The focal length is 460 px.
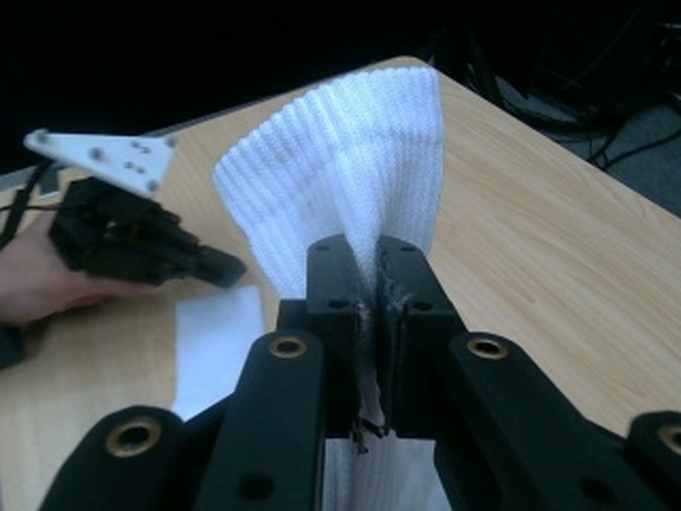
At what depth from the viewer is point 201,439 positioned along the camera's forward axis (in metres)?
0.06

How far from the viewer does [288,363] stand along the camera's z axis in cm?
6.8

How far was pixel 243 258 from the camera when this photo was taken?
42.3 centimetres

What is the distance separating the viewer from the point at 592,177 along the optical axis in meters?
0.50

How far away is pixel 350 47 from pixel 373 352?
2.999 feet

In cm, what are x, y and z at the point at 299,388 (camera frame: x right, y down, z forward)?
(-0.6, 1.8, 6.2)

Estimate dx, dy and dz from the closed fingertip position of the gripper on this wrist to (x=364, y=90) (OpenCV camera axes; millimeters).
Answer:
(4, -48, 3)

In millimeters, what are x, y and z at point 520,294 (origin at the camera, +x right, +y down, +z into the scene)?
(151, 33, 399)

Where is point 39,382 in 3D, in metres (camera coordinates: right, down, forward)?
(-0.231, 0.097, 0.339)

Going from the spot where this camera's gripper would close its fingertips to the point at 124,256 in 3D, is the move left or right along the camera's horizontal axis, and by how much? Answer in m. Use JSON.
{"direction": "left", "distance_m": 0.147}

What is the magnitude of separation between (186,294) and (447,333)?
13.90 inches

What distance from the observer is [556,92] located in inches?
61.47

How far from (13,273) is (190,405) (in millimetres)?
154

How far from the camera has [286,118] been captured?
4.63 inches

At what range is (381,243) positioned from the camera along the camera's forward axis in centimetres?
10.3

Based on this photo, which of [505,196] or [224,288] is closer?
[224,288]

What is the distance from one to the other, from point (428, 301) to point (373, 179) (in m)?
0.04

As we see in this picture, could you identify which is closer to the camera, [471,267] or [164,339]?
[164,339]

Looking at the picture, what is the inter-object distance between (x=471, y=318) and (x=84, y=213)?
0.30 m

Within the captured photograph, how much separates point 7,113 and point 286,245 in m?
0.73

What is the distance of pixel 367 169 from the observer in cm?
10.9

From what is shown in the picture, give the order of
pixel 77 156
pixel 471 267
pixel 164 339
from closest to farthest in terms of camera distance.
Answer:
pixel 77 156 → pixel 164 339 → pixel 471 267

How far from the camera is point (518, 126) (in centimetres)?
56.4

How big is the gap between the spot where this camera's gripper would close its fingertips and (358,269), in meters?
0.01

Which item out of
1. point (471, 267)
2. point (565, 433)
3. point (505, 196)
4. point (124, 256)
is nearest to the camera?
point (565, 433)

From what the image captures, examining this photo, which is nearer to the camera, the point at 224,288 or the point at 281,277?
the point at 281,277

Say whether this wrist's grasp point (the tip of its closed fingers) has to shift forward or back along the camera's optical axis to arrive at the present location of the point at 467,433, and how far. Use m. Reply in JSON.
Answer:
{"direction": "back", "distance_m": 0.044}
